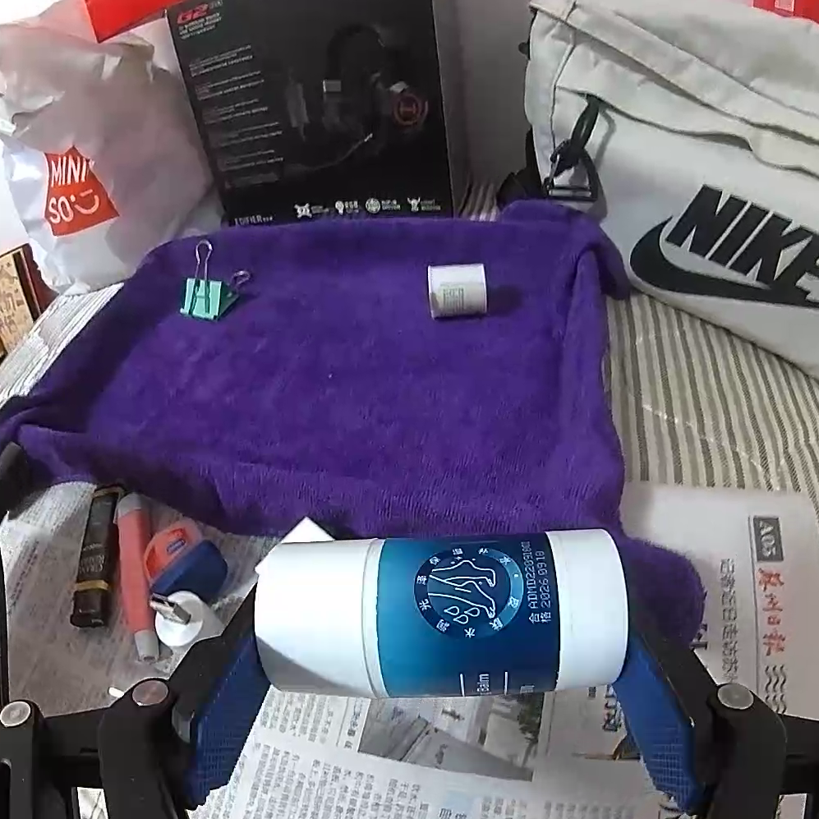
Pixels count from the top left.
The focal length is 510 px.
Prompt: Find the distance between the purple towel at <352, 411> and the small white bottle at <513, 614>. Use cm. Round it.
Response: About 17 cm apart.

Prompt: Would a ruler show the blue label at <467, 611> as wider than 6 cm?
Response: No.

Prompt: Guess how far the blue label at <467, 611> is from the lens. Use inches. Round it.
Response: Close to 4 in.

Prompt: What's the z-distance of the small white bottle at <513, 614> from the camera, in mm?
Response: It's about 90 mm away.

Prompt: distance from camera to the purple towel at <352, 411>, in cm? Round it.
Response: Roughly 24 cm.

